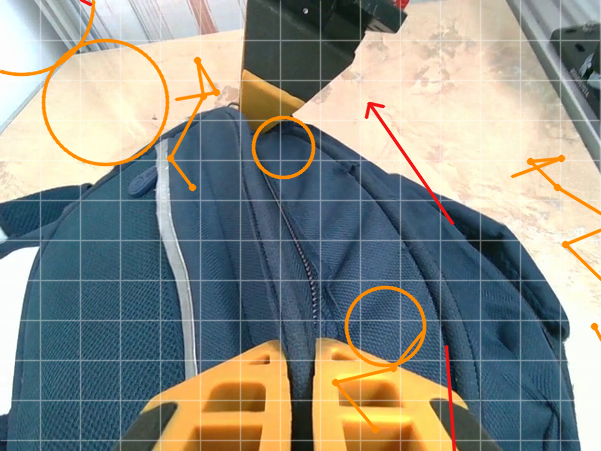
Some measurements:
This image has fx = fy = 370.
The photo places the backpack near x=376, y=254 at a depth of 13.1 cm.
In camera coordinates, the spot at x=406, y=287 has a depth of 12.4 cm.
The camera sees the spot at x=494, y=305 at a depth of 15.0 cm.
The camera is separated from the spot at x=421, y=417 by 5.8 cm.
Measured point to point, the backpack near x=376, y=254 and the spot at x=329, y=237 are 1.8 cm apart.
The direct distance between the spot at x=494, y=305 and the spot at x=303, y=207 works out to 8.8 cm.
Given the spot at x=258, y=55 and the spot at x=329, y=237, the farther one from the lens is the spot at x=258, y=55.
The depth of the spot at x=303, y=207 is 14.6 cm.
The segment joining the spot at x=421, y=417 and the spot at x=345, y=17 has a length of 15.0 cm.
